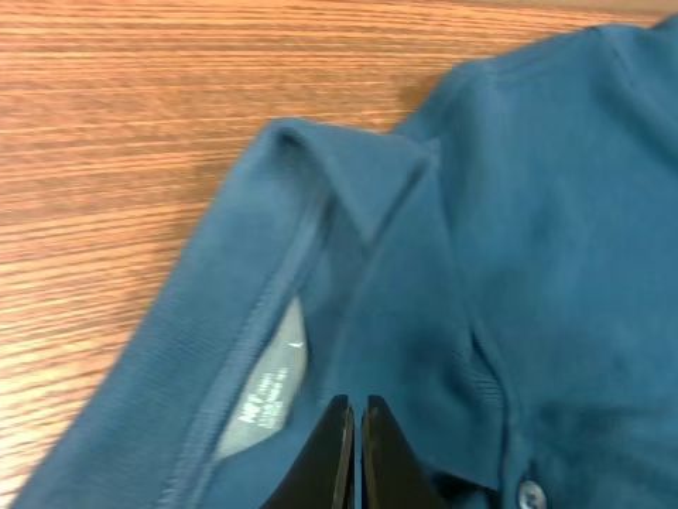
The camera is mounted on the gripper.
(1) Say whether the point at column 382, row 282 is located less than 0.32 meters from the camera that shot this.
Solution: yes
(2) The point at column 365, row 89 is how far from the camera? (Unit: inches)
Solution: 7.6 inches
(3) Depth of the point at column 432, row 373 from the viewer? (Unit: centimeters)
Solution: 14.8 centimeters
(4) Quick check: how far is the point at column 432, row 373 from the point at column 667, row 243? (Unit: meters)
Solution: 0.130 meters
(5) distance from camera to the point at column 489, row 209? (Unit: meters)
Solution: 0.172 meters
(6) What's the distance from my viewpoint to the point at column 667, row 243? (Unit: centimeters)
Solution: 19.3 centimeters
